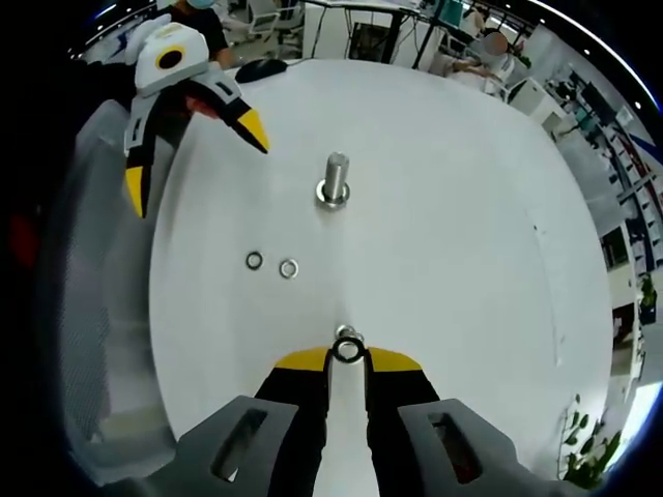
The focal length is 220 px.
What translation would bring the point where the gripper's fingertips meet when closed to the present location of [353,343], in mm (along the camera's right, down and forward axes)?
(5, -7, 1)

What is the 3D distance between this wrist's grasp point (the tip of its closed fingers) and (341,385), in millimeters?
85

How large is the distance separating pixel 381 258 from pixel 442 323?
3.92 inches

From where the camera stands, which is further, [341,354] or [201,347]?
[201,347]

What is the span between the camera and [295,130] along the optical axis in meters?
0.275

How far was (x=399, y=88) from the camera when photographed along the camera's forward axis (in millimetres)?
355

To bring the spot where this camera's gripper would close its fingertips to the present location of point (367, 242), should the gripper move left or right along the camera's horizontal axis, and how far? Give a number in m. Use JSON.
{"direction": "right", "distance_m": 0.026}

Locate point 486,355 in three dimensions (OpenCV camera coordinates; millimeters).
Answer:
(180, 125, 203)

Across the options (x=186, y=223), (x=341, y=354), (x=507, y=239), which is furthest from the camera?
(x=507, y=239)

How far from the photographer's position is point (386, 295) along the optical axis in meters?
0.215

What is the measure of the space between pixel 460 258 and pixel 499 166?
25.1 centimetres

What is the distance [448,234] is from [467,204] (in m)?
0.070

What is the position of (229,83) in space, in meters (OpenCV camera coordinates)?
(-0.113, -0.176, 0.155)

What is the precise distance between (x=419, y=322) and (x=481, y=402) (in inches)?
5.88

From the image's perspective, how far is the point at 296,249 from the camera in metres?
0.220

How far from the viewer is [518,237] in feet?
0.875

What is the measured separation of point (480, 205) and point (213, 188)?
366mm

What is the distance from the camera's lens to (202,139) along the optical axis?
258mm

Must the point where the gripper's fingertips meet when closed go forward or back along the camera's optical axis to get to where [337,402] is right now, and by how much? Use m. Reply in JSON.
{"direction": "forward", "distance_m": 0.050}

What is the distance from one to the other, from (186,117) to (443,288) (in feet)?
1.604

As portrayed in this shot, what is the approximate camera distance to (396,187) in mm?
260

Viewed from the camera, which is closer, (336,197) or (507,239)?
(336,197)

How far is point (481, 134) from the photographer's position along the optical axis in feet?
1.129

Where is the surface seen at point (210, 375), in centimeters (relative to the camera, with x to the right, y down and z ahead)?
(-12.8, 12.2, 16.8)

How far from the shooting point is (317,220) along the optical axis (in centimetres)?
23.3

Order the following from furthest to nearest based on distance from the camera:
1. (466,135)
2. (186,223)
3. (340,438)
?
(466,135)
(186,223)
(340,438)
